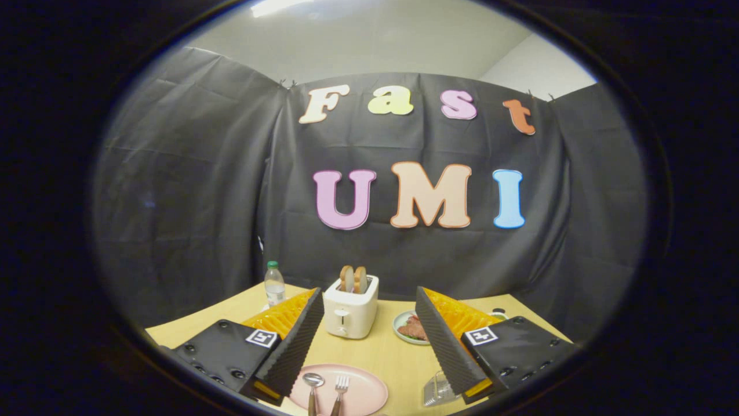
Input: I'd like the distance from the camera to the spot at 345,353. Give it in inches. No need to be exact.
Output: 13 inches
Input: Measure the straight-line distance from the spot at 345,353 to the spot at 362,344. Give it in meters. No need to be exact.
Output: 0.06 meters
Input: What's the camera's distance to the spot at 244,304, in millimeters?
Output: 481 millimeters
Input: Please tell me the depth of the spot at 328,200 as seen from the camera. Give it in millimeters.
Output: 847 millimeters
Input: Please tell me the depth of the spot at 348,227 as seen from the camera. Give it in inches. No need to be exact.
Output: 32 inches
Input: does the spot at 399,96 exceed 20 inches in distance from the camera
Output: yes
